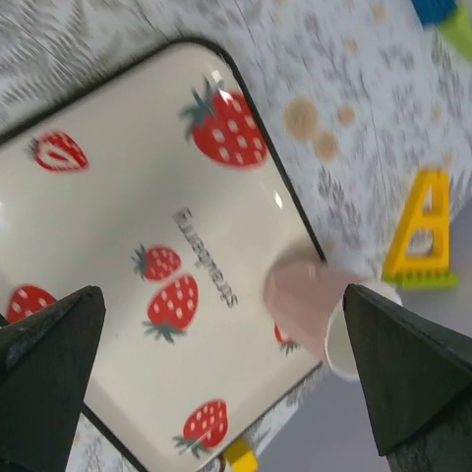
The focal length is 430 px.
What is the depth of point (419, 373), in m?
0.092
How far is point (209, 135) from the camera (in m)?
0.368
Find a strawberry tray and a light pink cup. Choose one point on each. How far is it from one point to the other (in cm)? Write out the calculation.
Strawberry tray: pixel (127, 197), depth ≈ 34.9 cm
Light pink cup: pixel (306, 285), depth ≈ 35.9 cm
Difference in the image plane ≈ 16.6 cm
Depth difference = 35.9 − 34.9 = 1.0 cm
Total distance = √(difference in the image plane² + depth difference²) = √(16.6² + 1.0²) = 16.6 cm
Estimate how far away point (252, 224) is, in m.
0.404
